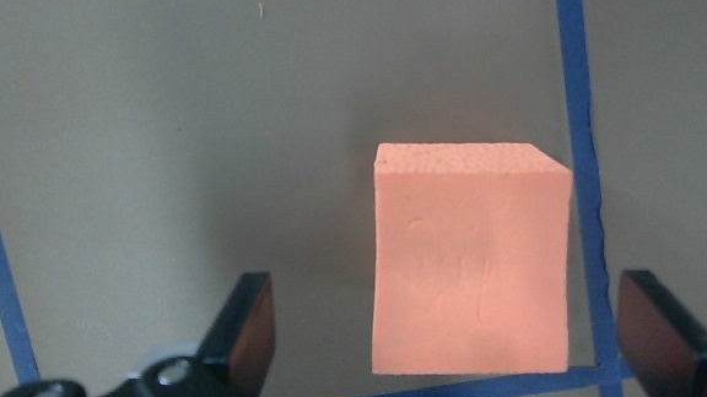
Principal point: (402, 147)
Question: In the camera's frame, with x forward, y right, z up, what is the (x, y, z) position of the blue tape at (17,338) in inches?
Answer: [9.4, -6.3, -3.1]

